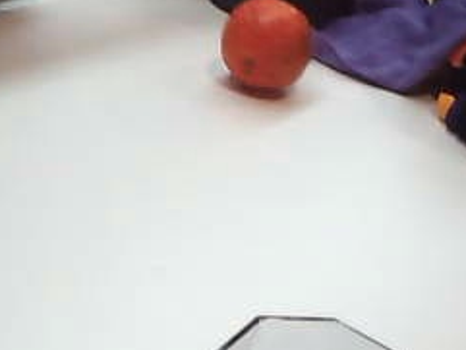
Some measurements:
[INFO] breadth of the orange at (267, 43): 0.077 meters
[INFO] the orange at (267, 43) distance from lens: 0.710 meters
